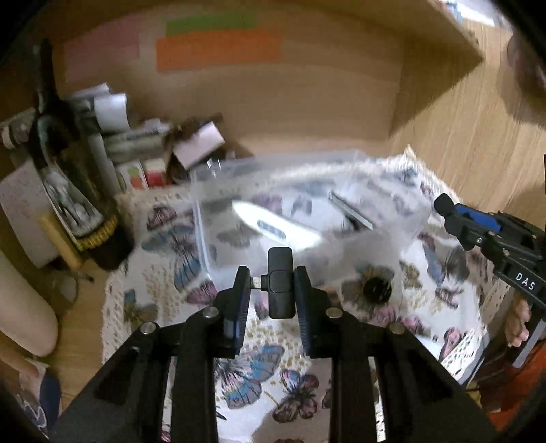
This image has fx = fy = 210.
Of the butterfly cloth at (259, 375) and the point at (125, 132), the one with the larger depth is the point at (125, 132).
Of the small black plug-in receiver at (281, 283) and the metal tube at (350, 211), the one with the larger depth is the metal tube.
